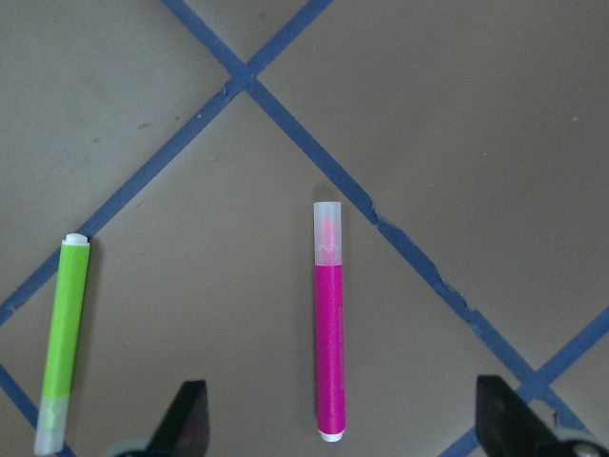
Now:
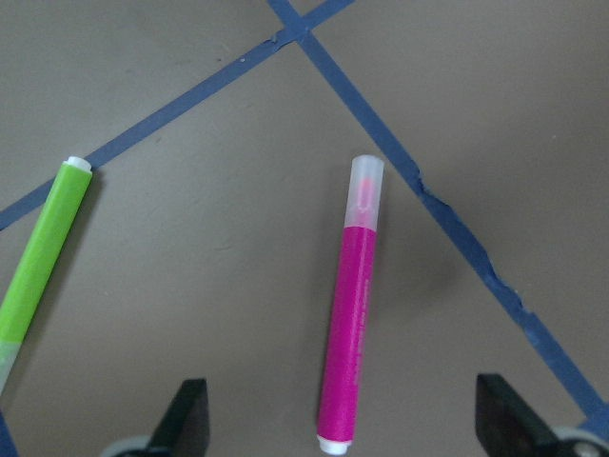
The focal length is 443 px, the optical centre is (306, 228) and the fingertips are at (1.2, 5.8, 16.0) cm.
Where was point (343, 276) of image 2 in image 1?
[320, 307]
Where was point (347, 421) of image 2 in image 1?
[339, 418]
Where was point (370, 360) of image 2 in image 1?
[351, 366]
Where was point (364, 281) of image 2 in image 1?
[338, 308]
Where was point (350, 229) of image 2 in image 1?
[320, 267]
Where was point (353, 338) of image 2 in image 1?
[335, 356]
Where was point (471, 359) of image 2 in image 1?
[431, 353]
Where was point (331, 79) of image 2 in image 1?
[283, 124]
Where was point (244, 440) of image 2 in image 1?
[260, 437]
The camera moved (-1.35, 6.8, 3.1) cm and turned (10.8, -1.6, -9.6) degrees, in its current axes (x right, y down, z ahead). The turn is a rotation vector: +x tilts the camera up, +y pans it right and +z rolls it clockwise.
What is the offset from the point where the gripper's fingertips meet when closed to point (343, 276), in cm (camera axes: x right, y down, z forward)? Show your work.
Same point in image 1: (320, 307)
Lens distortion: small
With the camera's turn undone = (320, 307) rotated by (-10.8, 1.6, 9.6) degrees = (312, 399)
Parallax in y = 399 - 276 = 123 px
Pixels from centre = 399 - 228 = 171 px
Depth = (focal length * move down - pixels from centre * move ahead) / parallax = (443 * 6.8 - 171 * 3.1) / 123 = (3012.4 - 530.1) / 123 = 2482.3 / 123 = 20.2 cm
Right of the camera = (x - centre x) * depth / focal length = (343 - 306) * 20.2 / 443 = 1.7 cm
Down from the camera = (y - centre y) * depth / focal length = (276 - 228) * 20.2 / 443 = 2.2 cm
Offset = (right, down, depth) - fingertips = (1.7, 2.2, 20.2) - (1.2, 5.8, 16.0) = (0.5, -3.6, 4.2) cm
Would the fingertips close on that exact spot? no
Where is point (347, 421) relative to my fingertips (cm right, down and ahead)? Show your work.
Same point in image 1: (339, 418)
Lens distortion: small
With the camera's turn undone = (339, 418) rotated by (-10.8, 1.6, 9.6) degrees = (312, 531)
Parallax in y = 531 - 421 = 110 px
Pixels from centre = 531 - 228 = 303 px
Depth = (focal length * move down - pixels from centre * move ahead) / parallax = (443 * 6.8 - 303 * 3.1) / 110 = (3012.4 - 939.3) / 110 = 2073.1 / 110 = 18.8 cm
Right of the camera = (x - centre x) * depth / focal length = (347 - 306) * 18.8 / 443 = 1.7 cm
Down from the camera = (y - centre y) * depth / focal length = (421 - 228) * 18.8 / 443 = 8.2 cm
Offset = (right, down, depth) - fingertips = (1.7, 8.2, 18.8) - (1.2, 5.8, 16.0) = (0.5, 2.4, 2.8) cm
Would the fingertips close on that exact spot? no
